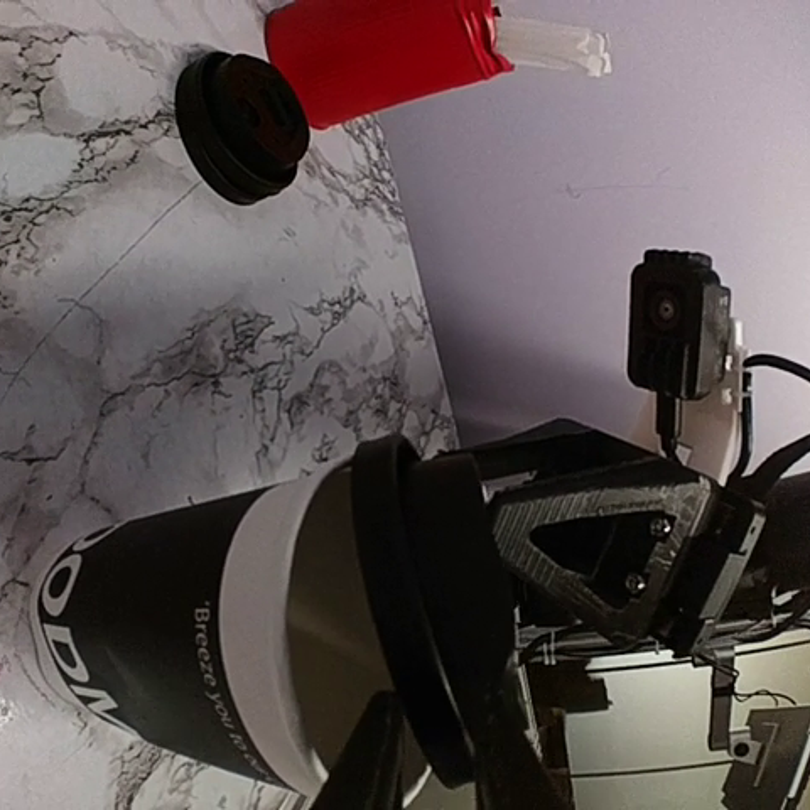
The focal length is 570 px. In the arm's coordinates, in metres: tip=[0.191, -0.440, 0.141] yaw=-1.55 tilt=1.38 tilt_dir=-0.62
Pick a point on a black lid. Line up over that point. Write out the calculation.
Black lid: pixel (245, 130)
Going straight down, the gripper lands at: (334, 709)
Gap right in the picture: about 0.016 m (as if seen from straight overhead; perspective puts the point's pixel left of the landing spot)
Gap up in the picture: about 0.244 m
Picture right, in the arm's axes = (cos(yaw), sin(yaw)) = (cos(-1.55), sin(-1.55)) = (0.021, -1.000)
Picture up, in the arm's axes = (-sin(yaw), cos(yaw)) = (1.000, 0.021)
Move = gap right * picture right + gap up * picture up = 0.016 * (0.021, -1.000) + 0.244 * (1.000, 0.021) = (0.244, -0.011) m
New position = tip + move = (0.191, -0.440) + (0.244, -0.011) = (0.435, -0.451) m
Distance to move = sqrt(0.244^2 + (-0.011)^2) = 0.244 m
Lined up before the move (within 0.02 m)? 0.244 >= 0.02, so no
